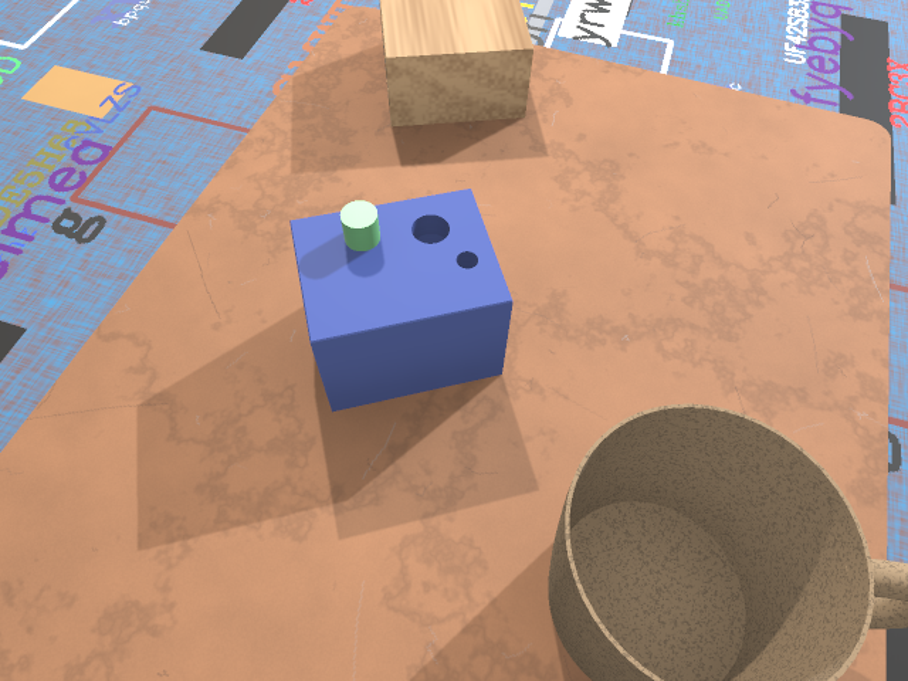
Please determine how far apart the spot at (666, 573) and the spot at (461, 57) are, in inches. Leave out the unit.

10.0

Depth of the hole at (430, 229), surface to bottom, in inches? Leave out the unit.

0.4

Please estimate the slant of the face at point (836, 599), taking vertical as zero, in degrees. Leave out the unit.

3

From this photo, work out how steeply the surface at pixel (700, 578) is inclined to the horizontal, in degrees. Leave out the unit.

0

